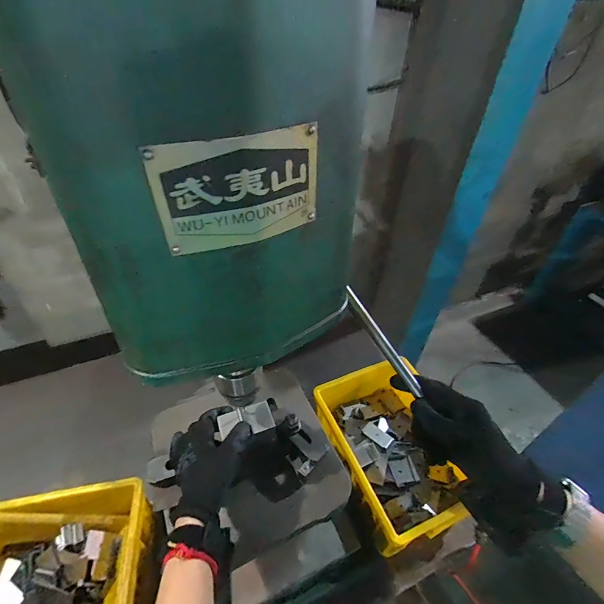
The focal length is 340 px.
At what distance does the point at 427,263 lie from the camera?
131.4 cm

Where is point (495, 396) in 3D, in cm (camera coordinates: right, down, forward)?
(102.2, 49.6, 178.5)

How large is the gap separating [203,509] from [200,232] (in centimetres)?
31.6

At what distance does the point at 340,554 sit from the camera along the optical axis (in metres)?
0.597

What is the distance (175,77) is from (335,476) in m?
0.504

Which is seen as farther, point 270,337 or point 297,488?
point 297,488

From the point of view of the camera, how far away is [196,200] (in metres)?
0.153

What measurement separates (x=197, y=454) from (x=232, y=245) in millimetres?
317

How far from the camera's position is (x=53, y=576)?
0.513 meters

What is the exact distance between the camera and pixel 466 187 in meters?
1.020

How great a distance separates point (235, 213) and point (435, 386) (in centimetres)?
28.4

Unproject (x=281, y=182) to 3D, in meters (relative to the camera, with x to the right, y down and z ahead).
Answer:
(-0.010, -0.058, 0.164)

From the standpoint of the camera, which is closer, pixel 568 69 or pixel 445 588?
pixel 445 588

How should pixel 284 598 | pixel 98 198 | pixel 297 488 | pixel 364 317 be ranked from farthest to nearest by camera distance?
pixel 284 598
pixel 297 488
pixel 364 317
pixel 98 198

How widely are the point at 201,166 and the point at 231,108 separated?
0.030 metres

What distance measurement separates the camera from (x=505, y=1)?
66.9 centimetres

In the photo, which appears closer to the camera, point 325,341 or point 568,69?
point 325,341

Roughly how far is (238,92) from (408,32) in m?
1.170

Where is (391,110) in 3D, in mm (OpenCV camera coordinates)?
(320, -686, 1214)

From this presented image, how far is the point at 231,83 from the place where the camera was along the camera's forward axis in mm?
144

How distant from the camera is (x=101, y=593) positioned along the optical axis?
54.5 centimetres

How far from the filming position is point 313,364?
1.009 m

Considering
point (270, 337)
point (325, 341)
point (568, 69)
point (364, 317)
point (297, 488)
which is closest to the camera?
point (270, 337)
